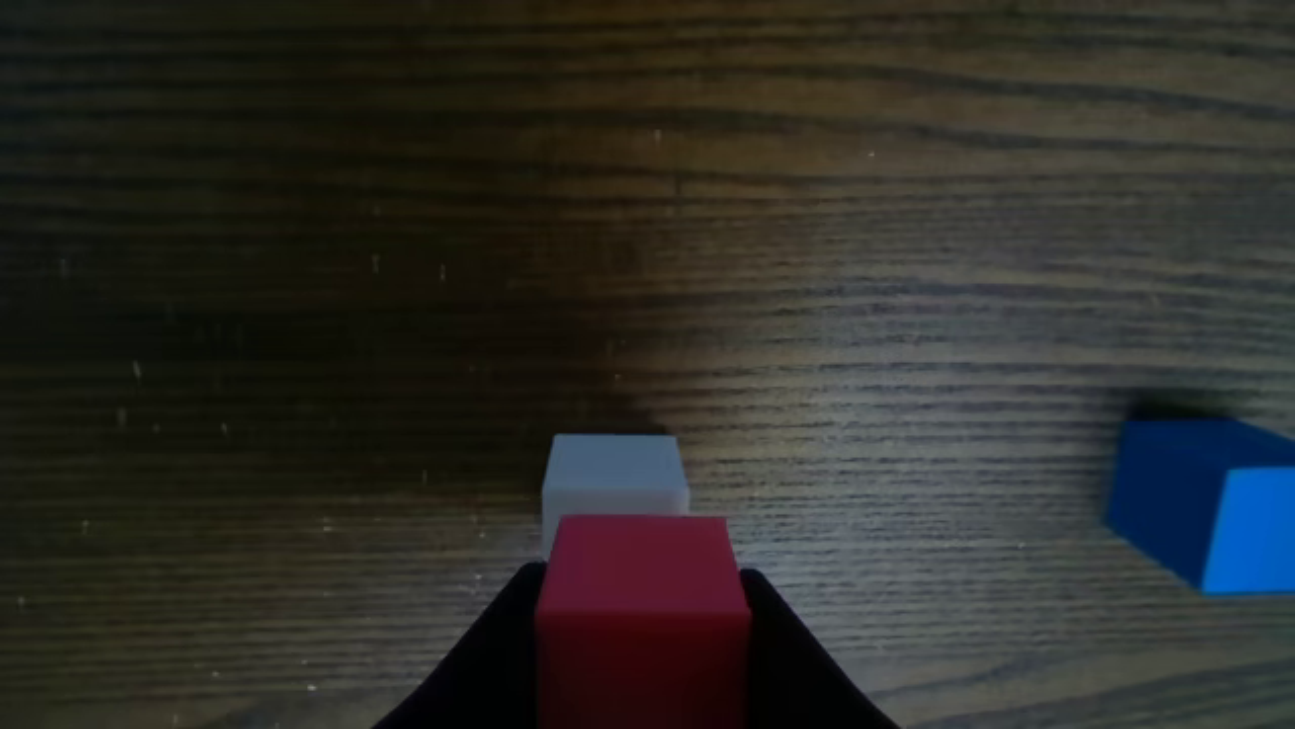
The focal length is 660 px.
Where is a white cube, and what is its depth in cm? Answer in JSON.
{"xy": [612, 476], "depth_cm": 11.9}
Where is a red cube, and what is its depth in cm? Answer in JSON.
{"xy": [642, 610], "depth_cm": 8.0}
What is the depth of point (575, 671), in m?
0.080
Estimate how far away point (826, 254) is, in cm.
13.2
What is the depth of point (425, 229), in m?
0.128
